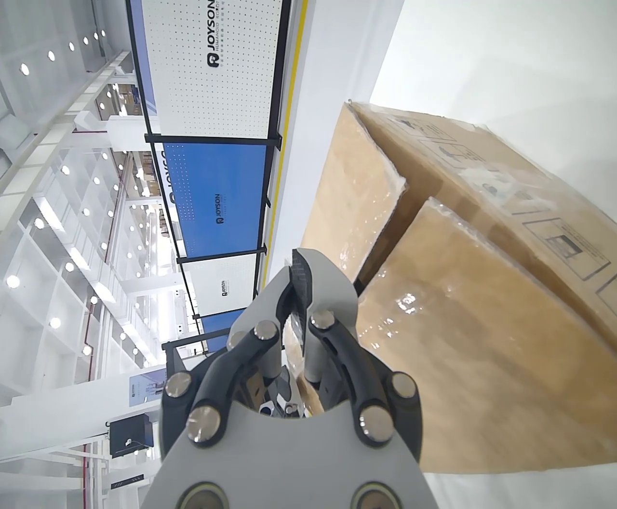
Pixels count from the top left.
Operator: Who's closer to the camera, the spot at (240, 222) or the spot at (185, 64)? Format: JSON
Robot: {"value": "spot at (185, 64)"}
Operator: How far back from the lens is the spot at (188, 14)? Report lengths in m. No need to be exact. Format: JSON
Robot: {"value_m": 1.4}
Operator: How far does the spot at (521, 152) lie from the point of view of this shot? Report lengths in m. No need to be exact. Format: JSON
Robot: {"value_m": 0.2}
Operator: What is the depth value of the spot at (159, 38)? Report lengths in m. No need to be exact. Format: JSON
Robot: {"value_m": 1.4}
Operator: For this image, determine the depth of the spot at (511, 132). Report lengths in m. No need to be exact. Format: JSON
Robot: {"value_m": 0.2}
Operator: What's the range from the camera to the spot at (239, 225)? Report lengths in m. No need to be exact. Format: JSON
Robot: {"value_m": 2.7}
